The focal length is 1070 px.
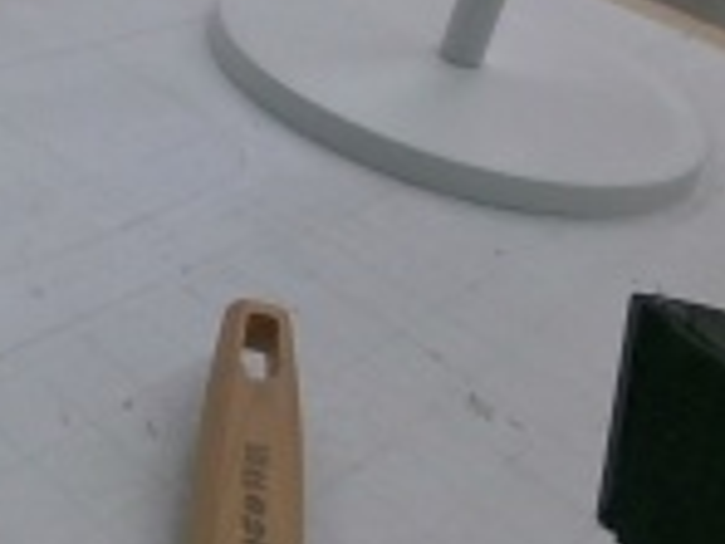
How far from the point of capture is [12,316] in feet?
0.875

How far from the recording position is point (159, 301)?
291mm

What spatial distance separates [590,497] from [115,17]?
27.9 cm

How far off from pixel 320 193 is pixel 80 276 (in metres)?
0.103

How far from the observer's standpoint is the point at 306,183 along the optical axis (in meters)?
0.369

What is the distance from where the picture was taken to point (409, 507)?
0.256 meters

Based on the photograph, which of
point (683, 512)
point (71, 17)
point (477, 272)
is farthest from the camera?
point (71, 17)

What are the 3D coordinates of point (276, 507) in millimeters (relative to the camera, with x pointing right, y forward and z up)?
(-17, 211, -47)

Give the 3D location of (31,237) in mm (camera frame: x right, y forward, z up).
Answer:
(-95, 297, 10)

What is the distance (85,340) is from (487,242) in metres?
0.153

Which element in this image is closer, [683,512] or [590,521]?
[683,512]

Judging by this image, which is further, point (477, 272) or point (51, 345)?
point (477, 272)

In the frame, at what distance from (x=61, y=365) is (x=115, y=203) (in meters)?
0.080

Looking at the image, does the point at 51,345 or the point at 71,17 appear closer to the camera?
the point at 51,345

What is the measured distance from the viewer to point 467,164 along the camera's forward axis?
387 millimetres

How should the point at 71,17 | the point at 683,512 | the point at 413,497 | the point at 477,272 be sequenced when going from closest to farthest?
the point at 683,512
the point at 413,497
the point at 477,272
the point at 71,17

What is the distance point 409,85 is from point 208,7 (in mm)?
107

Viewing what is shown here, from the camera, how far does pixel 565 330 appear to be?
13.35 inches

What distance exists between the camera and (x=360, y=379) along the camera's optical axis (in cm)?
29.0

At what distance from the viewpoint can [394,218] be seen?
36.6 cm

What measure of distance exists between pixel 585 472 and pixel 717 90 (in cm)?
32.5

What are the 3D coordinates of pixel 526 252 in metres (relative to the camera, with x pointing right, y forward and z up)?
(0.051, 0.372, 0.006)

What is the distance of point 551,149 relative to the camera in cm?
41.7
